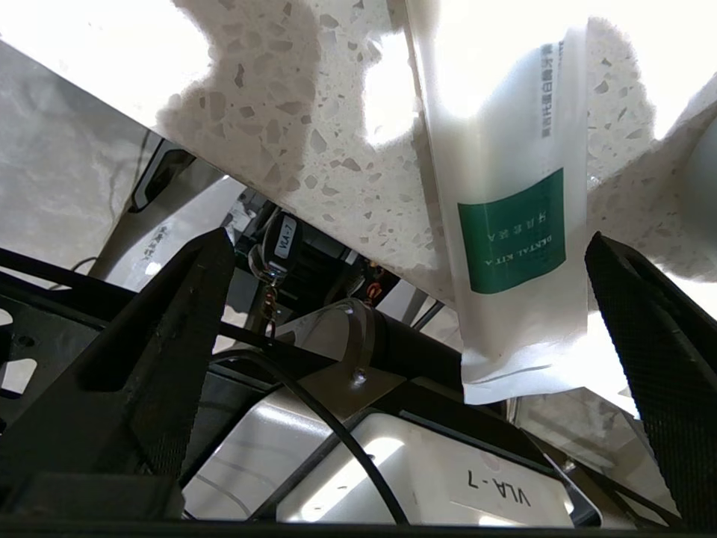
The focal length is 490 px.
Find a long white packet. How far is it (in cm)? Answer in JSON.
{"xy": [513, 225], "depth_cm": 11.6}
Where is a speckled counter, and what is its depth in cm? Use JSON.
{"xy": [311, 149], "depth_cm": 11.3}
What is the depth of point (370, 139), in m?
0.113
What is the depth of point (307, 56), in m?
0.101
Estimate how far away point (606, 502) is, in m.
0.403
